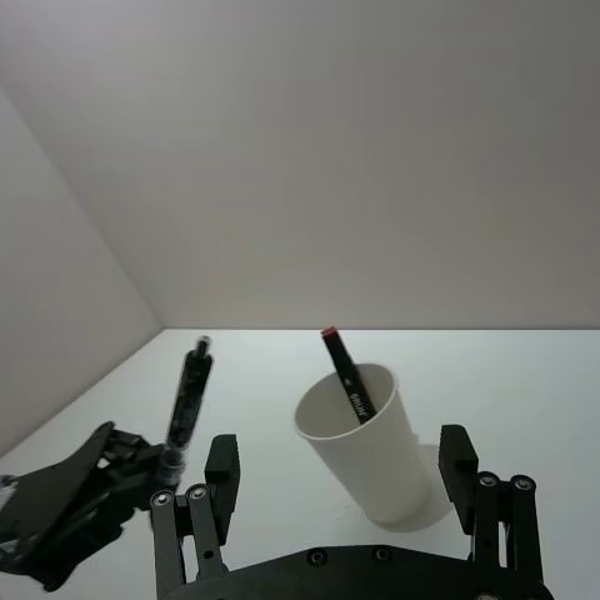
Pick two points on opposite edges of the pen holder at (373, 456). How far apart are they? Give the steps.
Real size ≈ 12.7 cm
Edge pixels: (336, 374), (387, 523)
Apparent size = √((387 - 336)² + (523 - 374)²) = 157 px
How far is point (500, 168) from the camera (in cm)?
46.0
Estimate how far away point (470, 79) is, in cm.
42.8
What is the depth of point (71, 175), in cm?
94.0
